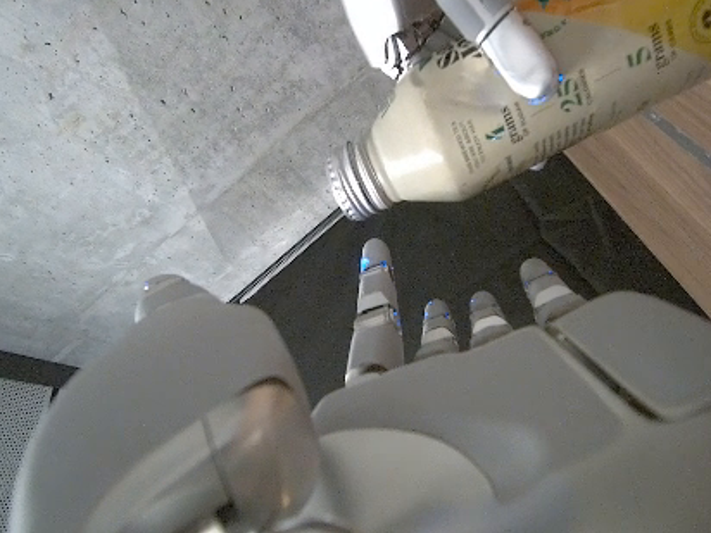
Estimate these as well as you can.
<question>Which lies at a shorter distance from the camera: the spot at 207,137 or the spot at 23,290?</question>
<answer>spot at 207,137</answer>
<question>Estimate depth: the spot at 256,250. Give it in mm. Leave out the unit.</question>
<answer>1147</answer>
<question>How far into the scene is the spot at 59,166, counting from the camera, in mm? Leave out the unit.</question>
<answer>831</answer>
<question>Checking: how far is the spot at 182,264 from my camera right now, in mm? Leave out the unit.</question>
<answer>1119</answer>
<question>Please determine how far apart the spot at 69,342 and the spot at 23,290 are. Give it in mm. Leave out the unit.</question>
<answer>258</answer>
